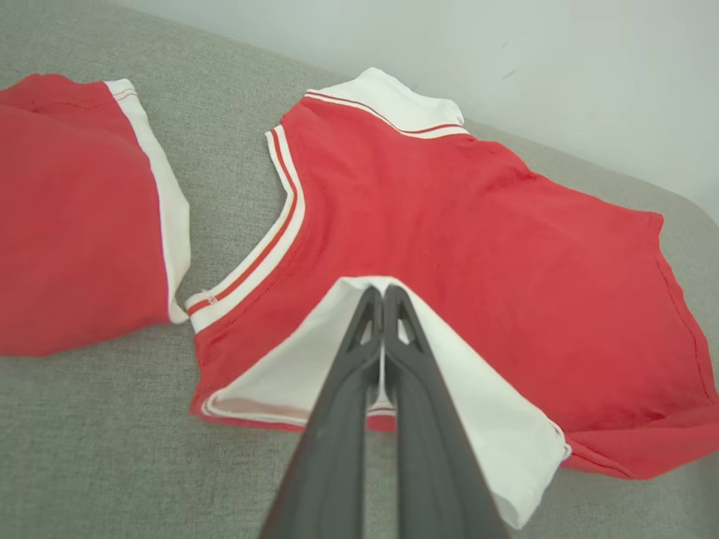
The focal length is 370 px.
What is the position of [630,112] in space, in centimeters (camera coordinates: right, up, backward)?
(43.5, 25.2, -54.5)

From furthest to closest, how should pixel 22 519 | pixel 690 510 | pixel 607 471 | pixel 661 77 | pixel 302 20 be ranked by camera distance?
pixel 661 77 > pixel 302 20 > pixel 690 510 > pixel 607 471 > pixel 22 519

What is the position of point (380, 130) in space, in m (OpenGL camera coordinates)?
(0.017, 0.109, -0.283)

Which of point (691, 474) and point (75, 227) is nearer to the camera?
point (75, 227)

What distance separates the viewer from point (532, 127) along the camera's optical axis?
22.52 inches

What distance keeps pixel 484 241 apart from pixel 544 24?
1.183 feet

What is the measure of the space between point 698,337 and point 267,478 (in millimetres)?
393

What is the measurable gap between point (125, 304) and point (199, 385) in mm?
47

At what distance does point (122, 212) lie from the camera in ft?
0.534

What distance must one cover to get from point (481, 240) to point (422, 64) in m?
0.335

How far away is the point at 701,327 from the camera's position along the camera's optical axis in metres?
0.342

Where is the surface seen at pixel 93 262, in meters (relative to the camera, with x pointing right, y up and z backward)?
(-0.108, 0.003, -0.151)

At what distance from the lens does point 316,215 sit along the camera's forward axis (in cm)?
22.4

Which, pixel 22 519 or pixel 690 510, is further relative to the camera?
pixel 690 510

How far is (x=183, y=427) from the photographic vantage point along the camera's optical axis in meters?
0.165

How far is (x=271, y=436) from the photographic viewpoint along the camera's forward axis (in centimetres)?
17.4

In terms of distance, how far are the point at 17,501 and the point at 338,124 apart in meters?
0.266

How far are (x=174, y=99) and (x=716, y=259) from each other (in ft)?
2.094

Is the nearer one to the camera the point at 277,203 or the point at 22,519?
the point at 22,519

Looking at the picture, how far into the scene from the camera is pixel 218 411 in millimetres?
165

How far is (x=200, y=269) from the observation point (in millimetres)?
194

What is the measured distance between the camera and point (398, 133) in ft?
0.967

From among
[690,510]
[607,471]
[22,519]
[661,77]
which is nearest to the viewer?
[22,519]
